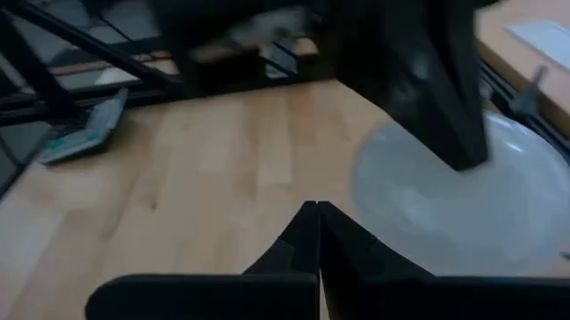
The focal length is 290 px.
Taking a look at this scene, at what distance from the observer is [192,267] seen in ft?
1.00

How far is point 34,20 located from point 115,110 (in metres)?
0.16

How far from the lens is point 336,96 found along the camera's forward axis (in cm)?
47.5

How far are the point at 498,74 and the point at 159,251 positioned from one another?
1.794 feet

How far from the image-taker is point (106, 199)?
390mm

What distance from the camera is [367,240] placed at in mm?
73

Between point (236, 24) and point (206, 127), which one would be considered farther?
point (206, 127)

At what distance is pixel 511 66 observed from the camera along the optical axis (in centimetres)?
46.8

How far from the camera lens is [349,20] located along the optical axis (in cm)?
11.6

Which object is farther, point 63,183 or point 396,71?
point 63,183

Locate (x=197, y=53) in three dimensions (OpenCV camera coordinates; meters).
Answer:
(-0.034, -0.042, 0.116)

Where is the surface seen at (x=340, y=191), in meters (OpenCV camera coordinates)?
(0.065, 0.037, 0.343)

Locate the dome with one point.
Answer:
(465,204)

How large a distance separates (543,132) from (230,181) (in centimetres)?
38.4

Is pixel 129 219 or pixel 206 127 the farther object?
pixel 206 127

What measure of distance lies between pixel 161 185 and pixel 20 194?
0.715 ft

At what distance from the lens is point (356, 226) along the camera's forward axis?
82mm

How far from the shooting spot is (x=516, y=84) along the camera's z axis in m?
0.45
